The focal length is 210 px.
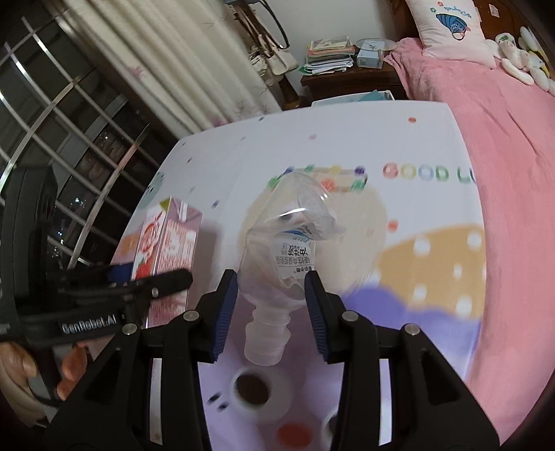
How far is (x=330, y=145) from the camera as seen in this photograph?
0.28 metres

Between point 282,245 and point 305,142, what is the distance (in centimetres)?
23.1

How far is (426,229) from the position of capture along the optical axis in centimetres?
16.5

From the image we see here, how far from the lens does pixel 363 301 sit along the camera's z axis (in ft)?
0.54

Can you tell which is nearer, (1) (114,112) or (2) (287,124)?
(2) (287,124)

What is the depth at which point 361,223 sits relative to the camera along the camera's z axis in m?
0.20

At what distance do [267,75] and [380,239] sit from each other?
946mm

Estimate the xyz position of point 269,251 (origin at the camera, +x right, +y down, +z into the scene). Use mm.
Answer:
(-2, 19, 118)

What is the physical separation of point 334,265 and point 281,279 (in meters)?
0.10

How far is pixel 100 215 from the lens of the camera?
1.905 feet

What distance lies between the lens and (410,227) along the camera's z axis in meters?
0.17

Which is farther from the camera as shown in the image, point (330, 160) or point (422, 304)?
point (330, 160)

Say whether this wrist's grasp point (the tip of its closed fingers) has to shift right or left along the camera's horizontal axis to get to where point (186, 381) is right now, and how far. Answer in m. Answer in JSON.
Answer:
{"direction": "left", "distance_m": 0.026}

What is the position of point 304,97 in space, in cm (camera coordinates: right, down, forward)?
(19.6, -74.0, 114.9)

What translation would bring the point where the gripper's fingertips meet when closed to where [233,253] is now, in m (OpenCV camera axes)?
(-0.049, 0.006, 0.126)

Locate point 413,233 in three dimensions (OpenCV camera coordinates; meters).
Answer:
(0.133, 0.014, 0.169)

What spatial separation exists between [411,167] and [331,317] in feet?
0.69

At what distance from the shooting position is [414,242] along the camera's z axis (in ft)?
0.54

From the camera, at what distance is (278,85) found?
1.06 metres

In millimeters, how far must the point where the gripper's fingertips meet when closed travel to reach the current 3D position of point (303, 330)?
83

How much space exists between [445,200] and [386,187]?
0.227 ft

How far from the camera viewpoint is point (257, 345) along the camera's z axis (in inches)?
4.77

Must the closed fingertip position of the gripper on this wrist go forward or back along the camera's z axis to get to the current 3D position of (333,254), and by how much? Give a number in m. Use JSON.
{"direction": "forward", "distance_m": 0.070}

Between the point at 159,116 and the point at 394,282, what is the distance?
0.79 meters

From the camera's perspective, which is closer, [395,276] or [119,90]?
[395,276]

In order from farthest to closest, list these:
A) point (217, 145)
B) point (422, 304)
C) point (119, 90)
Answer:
point (119, 90) > point (217, 145) > point (422, 304)

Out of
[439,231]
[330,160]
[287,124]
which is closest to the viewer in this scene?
[439,231]
